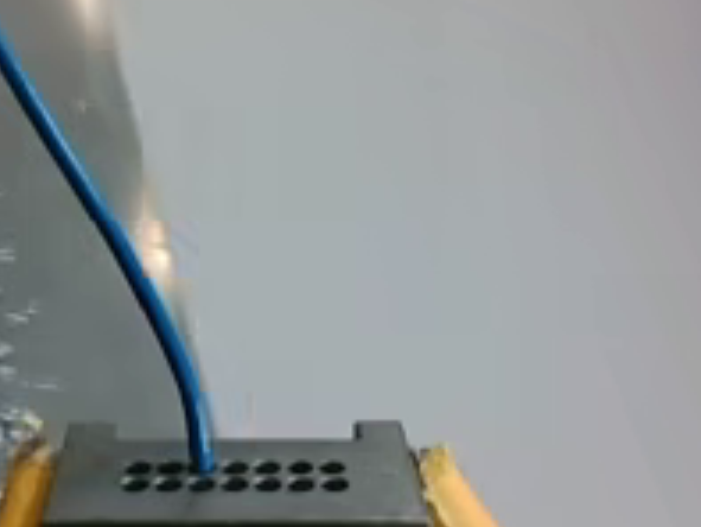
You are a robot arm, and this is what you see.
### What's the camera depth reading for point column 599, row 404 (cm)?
38.4 centimetres

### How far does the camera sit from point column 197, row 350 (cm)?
32.9 centimetres

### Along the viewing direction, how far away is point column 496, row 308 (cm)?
37.7 centimetres

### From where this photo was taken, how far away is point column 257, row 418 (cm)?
33.2 centimetres

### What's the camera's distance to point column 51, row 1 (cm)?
33.2 centimetres

